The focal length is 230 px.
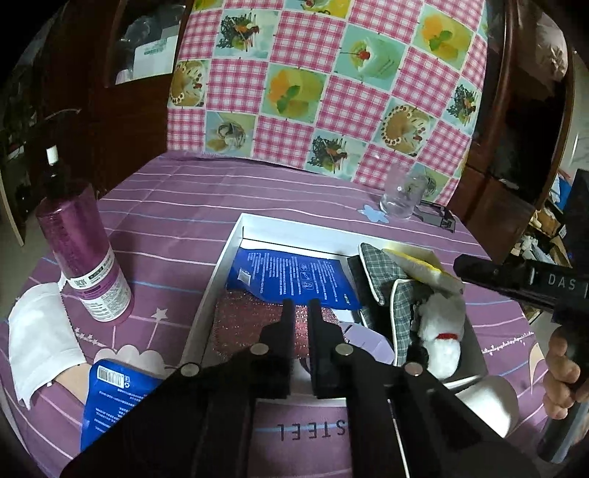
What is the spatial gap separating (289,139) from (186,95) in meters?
0.269

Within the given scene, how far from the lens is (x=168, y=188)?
1.212 feet

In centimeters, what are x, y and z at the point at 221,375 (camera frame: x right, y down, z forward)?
(-2.6, 4.4, 6.4)

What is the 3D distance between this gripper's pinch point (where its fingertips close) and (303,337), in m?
0.049

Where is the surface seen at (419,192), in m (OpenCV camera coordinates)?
(0.227, -0.103, 0.379)

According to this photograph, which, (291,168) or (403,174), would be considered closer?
(403,174)

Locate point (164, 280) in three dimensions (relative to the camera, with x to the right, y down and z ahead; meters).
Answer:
(-0.148, 0.037, 0.215)

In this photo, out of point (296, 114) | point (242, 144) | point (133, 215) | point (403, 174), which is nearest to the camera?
point (133, 215)

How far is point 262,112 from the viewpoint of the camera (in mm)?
418

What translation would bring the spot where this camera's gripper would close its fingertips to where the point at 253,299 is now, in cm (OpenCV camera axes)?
(-3.8, 1.0, 5.4)

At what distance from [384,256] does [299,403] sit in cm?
16.1

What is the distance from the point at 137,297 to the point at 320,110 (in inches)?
17.66

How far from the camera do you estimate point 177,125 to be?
427mm

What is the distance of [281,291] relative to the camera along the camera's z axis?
0.669 ft

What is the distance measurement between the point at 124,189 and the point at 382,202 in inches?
20.86

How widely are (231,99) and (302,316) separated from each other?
0.456 metres

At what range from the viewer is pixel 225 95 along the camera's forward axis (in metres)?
0.386

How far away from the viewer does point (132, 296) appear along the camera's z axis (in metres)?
0.184

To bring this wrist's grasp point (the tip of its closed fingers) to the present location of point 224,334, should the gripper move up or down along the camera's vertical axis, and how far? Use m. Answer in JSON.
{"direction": "down", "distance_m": 0.030}

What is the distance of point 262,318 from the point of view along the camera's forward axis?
17.1 cm

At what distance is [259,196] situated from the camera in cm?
39.3

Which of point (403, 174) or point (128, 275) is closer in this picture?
point (128, 275)

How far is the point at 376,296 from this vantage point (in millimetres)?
189

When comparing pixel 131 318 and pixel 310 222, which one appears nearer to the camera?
pixel 131 318

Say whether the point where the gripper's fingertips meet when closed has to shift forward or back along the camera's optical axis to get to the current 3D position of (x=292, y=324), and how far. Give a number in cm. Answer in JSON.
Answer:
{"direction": "back", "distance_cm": 3.3}

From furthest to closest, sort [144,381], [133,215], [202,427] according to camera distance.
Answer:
[133,215], [144,381], [202,427]

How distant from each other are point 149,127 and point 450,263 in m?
0.758
